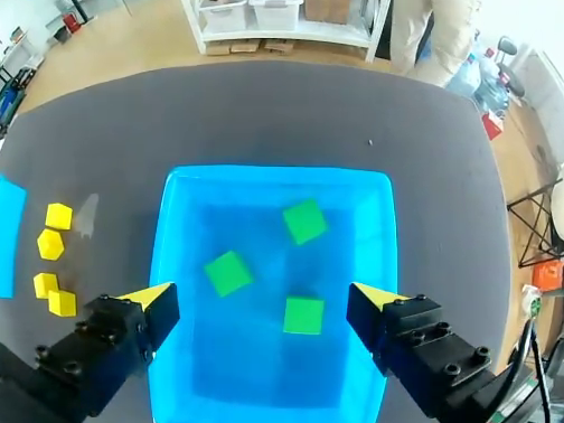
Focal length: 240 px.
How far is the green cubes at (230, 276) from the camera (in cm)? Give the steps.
Actual size: about 3.2 cm
Edges: (220, 256), (237, 290)
Apparent size = sqrt((237 - 220)^2 + (290 - 256)^2) = 38 px
Distance = focal length * actual size / apparent size = 240 * 3.2 / 38 = 20.2 cm
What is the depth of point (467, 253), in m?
0.20
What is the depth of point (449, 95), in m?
0.27
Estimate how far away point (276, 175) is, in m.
0.16
